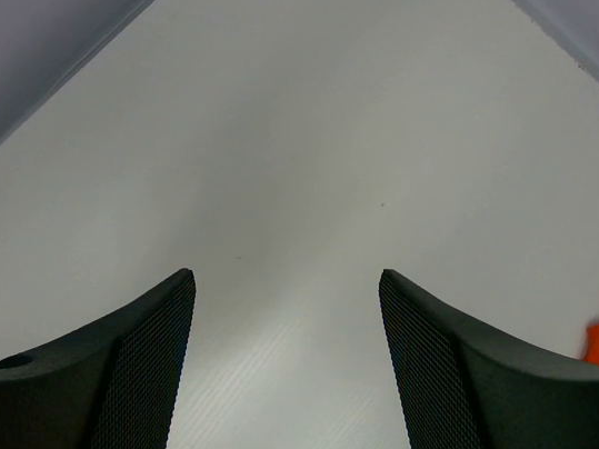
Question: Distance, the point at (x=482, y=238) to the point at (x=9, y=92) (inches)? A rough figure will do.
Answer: 19 inches

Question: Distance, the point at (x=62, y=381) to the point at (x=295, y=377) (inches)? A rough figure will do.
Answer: 14 inches

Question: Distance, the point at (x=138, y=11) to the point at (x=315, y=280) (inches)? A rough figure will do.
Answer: 12 inches

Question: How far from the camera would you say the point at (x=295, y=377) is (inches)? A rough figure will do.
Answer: 16 inches

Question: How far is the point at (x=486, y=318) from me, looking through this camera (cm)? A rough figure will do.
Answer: 44 centimetres

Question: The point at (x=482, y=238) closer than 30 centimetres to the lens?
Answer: no

